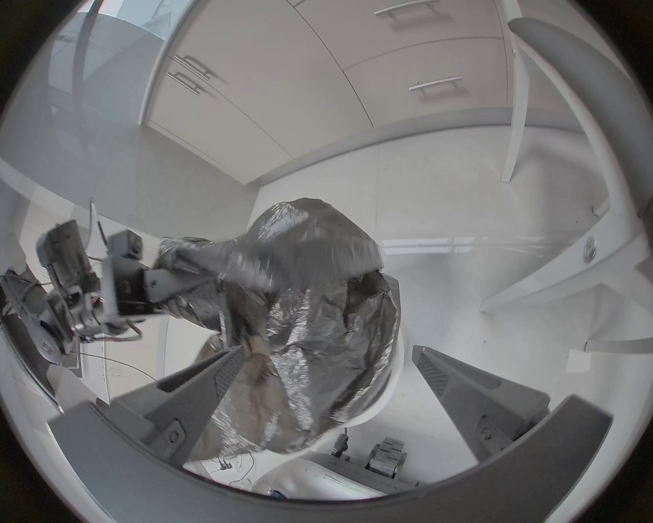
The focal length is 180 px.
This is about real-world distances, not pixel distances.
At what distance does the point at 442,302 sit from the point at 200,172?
44.69 inches

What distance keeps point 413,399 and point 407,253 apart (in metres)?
0.381

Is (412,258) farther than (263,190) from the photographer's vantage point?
No

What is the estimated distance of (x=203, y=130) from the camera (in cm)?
55.2

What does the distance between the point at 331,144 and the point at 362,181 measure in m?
0.236

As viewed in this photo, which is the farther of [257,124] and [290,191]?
[290,191]

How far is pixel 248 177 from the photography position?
2.871 ft

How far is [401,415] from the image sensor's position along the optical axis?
335 mm

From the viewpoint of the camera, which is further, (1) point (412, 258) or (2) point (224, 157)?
(2) point (224, 157)

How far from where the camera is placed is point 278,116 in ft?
1.667

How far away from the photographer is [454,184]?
0.423 m

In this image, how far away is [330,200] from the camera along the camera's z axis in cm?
67.5

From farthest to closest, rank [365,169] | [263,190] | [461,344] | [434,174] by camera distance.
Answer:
[263,190]
[365,169]
[434,174]
[461,344]

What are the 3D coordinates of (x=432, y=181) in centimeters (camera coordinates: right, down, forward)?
(32.9, -24.6, 46.5)

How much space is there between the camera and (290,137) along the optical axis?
60.0cm

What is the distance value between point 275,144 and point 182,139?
0.479 metres

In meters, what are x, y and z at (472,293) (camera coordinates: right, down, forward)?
(0.348, 0.077, 0.340)

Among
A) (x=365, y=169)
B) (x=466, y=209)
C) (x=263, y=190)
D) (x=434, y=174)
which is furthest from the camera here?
(x=263, y=190)

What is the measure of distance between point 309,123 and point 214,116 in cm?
38.3

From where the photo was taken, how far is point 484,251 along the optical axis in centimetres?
34.5

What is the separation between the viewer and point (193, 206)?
71.9 cm

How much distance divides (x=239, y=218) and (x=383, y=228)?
0.813 meters

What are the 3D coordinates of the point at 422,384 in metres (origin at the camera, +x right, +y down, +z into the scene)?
(0.236, 0.298, 0.339)
